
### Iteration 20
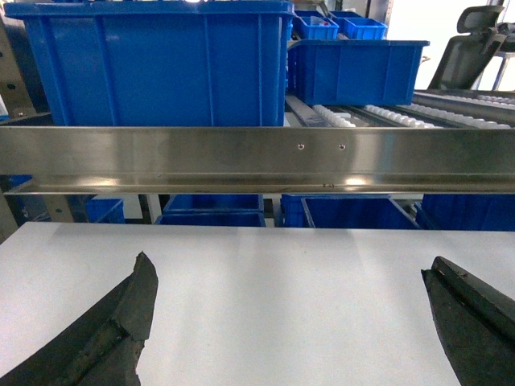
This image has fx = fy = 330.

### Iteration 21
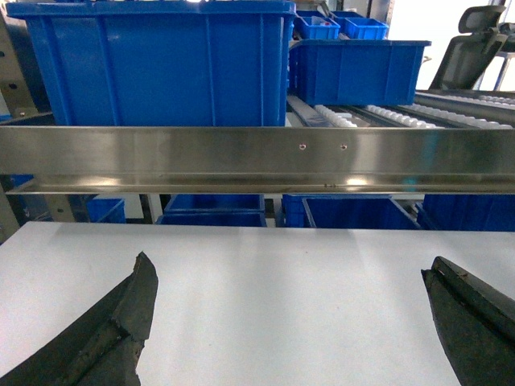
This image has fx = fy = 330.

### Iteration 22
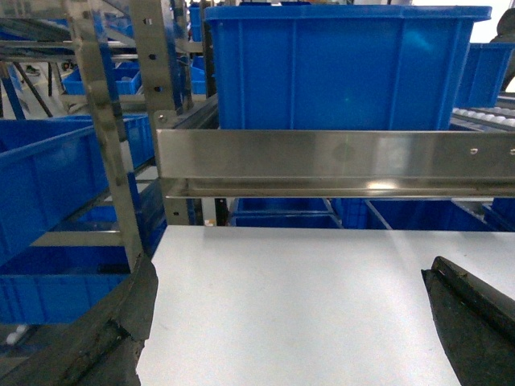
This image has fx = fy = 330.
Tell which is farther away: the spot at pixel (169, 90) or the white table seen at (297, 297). the spot at pixel (169, 90)
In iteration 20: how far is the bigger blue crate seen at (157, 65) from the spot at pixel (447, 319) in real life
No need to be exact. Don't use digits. seventeen inches
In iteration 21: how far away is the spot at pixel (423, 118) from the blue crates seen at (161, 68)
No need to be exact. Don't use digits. twenty-eight inches
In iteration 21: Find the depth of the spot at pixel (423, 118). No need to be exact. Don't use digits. thirty-four inches
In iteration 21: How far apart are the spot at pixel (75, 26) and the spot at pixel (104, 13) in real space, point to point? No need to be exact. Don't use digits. two inches
